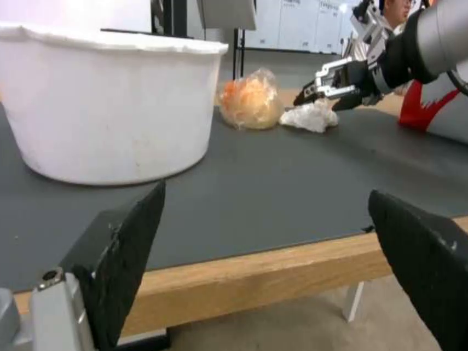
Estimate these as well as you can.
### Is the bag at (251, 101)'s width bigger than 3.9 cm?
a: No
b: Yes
b

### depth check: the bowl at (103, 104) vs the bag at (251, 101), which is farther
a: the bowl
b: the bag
b

